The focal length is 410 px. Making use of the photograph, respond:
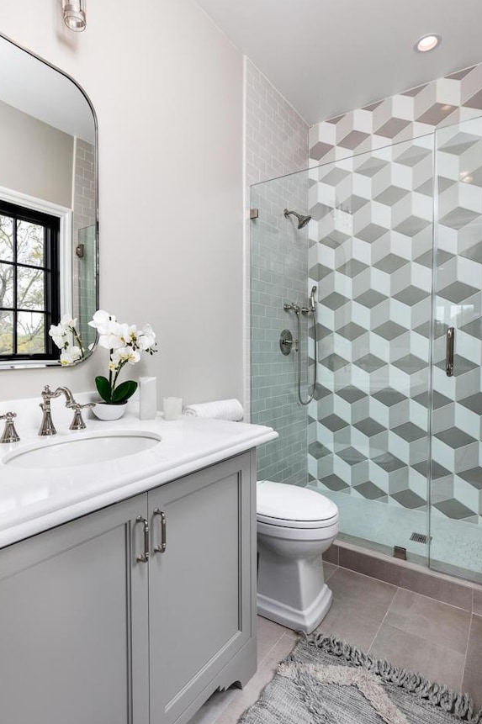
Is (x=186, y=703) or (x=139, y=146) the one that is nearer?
(x=186, y=703)

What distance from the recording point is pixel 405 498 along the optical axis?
238 cm

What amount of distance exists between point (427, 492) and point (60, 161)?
2295 mm

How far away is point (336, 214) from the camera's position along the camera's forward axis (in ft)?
8.20

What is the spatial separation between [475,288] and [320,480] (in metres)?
1.44

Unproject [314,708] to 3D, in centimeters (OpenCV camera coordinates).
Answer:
(23, 108, 124)

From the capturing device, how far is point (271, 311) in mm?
2451

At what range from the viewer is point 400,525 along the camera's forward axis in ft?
7.28

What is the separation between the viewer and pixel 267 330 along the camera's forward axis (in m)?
2.43

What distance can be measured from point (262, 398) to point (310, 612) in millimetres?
1117

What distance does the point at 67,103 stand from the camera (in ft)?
4.41

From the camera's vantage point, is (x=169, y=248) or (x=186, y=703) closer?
(x=186, y=703)

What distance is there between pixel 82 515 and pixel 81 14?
1438mm

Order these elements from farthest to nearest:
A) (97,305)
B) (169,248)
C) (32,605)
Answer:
(169,248), (97,305), (32,605)

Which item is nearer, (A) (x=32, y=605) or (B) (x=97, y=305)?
(A) (x=32, y=605)

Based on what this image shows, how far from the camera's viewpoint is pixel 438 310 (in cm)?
221

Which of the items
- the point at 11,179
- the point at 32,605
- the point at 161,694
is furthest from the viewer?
the point at 11,179

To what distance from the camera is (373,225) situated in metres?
2.46

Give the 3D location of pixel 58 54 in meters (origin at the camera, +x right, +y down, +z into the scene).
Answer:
(-0.58, -0.97, 1.33)

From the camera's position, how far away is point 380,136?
2.69m

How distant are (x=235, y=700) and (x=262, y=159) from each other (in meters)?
2.52

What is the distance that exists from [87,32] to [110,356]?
109 centimetres

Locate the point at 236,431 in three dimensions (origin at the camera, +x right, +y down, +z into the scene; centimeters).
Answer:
(-1, 21, 123)
